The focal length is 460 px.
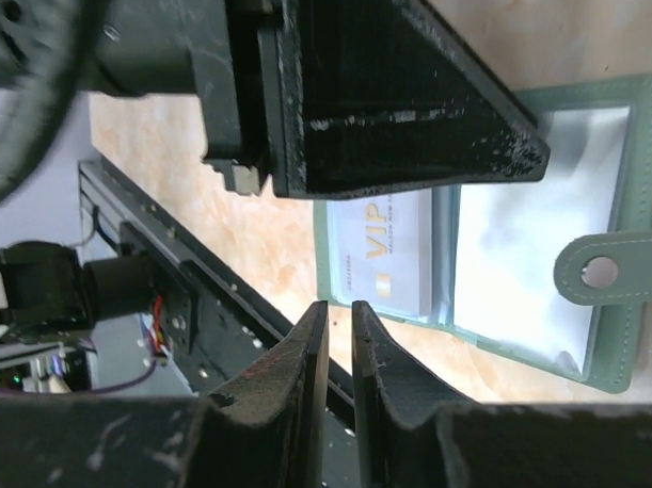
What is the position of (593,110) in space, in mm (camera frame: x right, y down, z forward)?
(91, -45, 151)

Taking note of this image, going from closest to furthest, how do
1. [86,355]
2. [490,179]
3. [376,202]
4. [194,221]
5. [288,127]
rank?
[288,127]
[490,179]
[376,202]
[194,221]
[86,355]

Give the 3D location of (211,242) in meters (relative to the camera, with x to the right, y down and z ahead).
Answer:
(-0.096, -0.001, 0.396)

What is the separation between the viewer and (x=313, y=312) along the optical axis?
12.9cm

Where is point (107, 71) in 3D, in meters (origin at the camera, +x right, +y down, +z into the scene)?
(-0.063, -0.050, 0.136)

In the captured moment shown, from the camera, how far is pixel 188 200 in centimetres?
41.9

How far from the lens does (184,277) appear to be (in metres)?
0.45

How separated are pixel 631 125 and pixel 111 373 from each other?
753 millimetres

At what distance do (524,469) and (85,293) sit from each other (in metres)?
0.48

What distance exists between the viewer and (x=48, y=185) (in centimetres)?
69.0

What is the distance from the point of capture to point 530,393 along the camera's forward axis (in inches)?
7.24

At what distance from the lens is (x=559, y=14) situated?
15.5cm

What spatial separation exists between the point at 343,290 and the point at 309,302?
4.0 cm

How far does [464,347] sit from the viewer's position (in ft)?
0.68

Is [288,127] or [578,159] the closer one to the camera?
[288,127]

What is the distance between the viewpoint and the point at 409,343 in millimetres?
232

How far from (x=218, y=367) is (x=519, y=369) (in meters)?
0.29

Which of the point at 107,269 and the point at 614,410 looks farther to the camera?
the point at 107,269

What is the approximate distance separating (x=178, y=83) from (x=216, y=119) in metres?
0.03

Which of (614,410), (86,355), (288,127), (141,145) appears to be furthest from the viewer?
(86,355)

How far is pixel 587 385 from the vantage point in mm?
165

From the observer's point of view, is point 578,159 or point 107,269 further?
point 107,269

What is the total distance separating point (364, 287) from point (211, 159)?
0.14 meters
